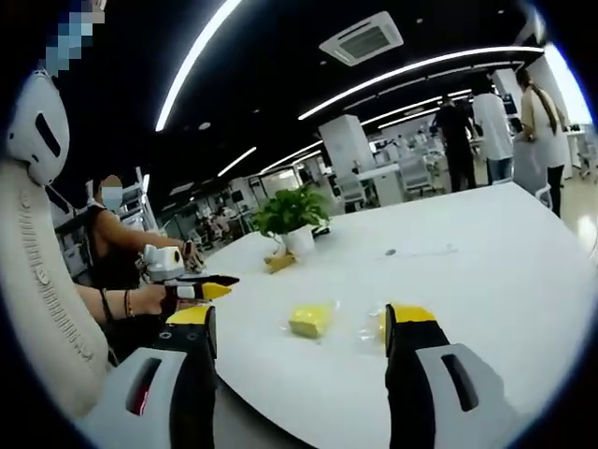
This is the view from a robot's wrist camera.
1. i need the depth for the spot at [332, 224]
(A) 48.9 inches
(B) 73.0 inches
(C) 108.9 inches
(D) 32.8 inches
(A)
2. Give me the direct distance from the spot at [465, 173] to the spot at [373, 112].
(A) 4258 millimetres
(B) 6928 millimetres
(A)
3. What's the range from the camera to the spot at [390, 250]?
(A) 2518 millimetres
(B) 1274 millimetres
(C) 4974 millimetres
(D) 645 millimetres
(D)
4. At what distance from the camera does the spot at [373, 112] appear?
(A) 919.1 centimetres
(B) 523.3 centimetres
(B)
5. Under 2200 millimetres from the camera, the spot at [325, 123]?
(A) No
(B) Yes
(A)
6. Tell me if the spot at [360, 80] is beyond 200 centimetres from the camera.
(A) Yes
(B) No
(A)
